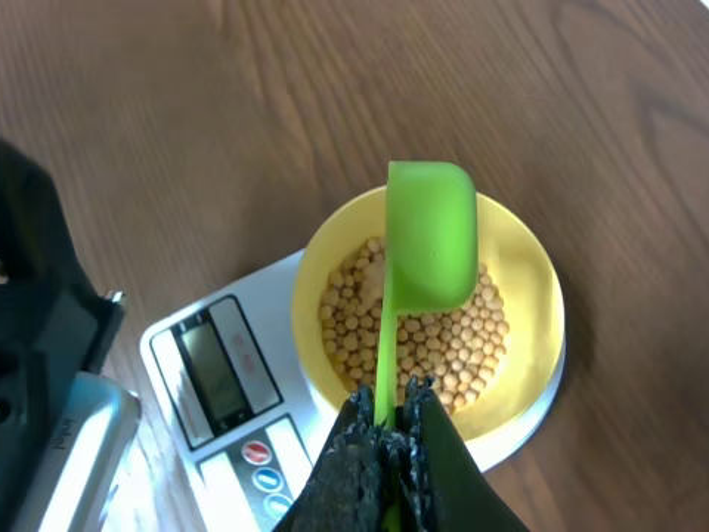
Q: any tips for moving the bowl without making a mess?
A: keep it level and lift it slowly
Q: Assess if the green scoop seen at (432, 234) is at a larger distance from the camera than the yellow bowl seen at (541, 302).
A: no
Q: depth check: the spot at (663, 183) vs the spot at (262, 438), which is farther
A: spot at (663, 183)
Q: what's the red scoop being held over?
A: the scoop is green, and it's over a bowl
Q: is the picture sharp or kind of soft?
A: it's a bit soft and blurry, though the main objects are still easy to make out.
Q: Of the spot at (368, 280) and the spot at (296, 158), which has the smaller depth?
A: spot at (368, 280)
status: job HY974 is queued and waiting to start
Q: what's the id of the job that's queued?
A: the queued job's id is HY974.
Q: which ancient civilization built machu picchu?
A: machu picchu was built by the inca in the 15th century.
